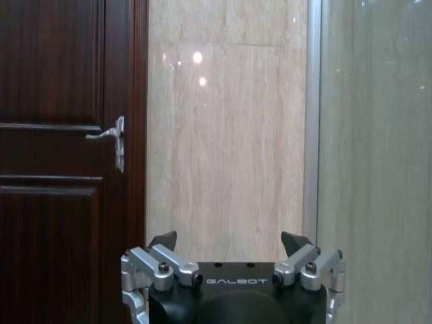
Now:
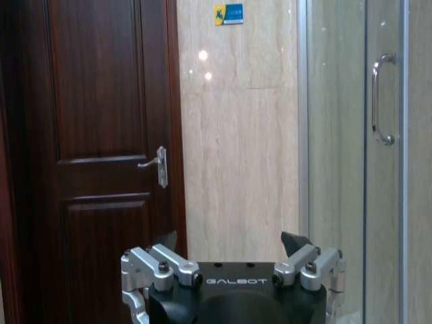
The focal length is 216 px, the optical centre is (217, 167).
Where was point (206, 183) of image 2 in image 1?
[177, 168]
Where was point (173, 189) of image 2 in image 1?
[130, 172]
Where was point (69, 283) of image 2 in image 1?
out of view
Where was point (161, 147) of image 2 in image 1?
[121, 117]
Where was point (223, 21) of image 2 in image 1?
out of view
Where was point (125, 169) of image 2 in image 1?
[72, 143]
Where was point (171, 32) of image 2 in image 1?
out of view
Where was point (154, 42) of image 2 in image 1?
out of view
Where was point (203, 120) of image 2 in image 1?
[177, 80]
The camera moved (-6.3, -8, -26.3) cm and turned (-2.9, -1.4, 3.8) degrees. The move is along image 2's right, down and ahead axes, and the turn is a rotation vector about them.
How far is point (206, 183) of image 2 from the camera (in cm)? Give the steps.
Match in image 1: (177, 168)
Lens distortion: small
Without the rotation = (177, 168) rotated by (2.9, 1.4, -3.8) degrees = (182, 160)
Shift in x = 182 − 206 = -24 px
Pixels from centre = 182 − 217 = -35 px
Depth = (focal length × move right − pixels from centre × move ahead) / shift = (216 × (-6.3) − (-35) × (-26.3)) / (-24) = (-1360.8 − 920.5) / (-24) = -2281.3 / (-24) = 95.1 cm
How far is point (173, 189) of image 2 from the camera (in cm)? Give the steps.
Match in image 1: (130, 172)
Lens distortion: small, but non-square pixels can throw off triangulation
Depth ≈ 94.0 cm
